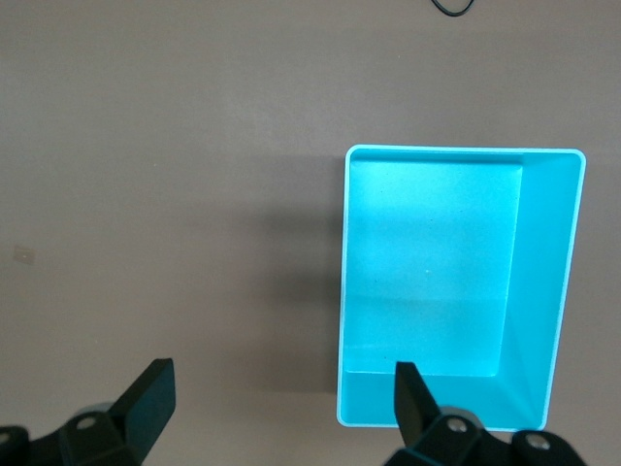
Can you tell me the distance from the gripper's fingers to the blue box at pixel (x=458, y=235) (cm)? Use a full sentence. The gap from the gripper tips to the blue box is around 39.1 cm.
